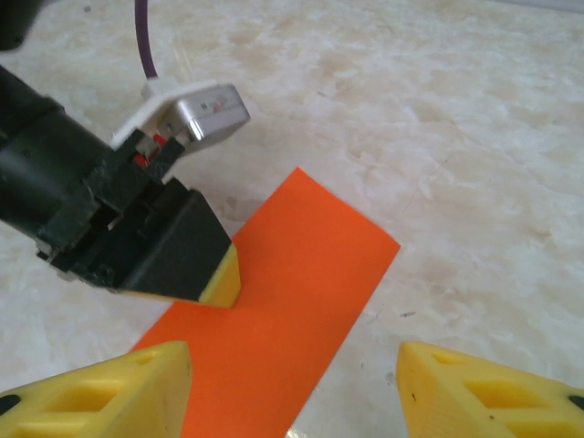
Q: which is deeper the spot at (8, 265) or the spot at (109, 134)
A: the spot at (109, 134)
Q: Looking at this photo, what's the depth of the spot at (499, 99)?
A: 13.7 in
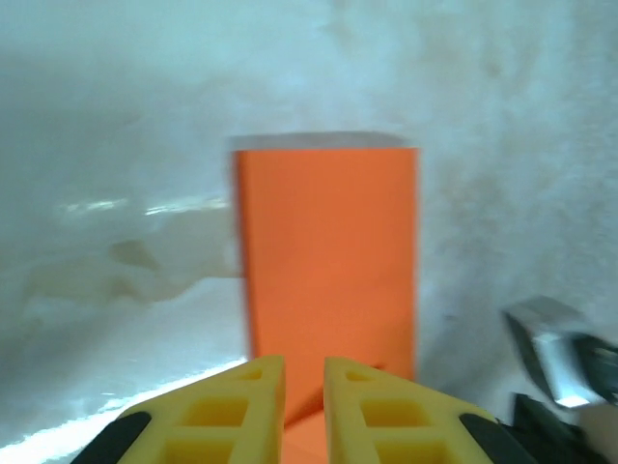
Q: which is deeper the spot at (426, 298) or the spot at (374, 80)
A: the spot at (426, 298)
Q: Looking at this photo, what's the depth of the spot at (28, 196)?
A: 3.5 in
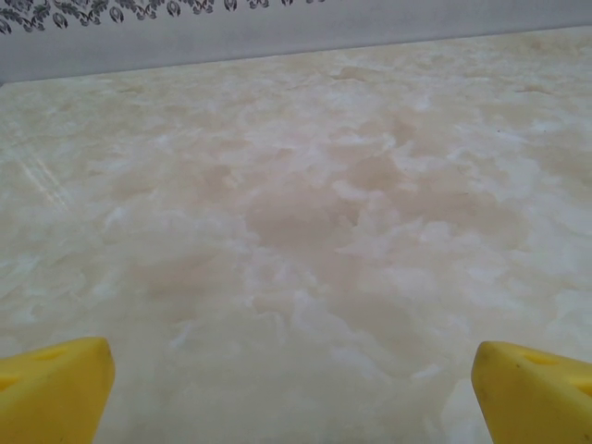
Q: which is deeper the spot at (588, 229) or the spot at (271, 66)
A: the spot at (271, 66)
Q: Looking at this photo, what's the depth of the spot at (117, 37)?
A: 14.9 in
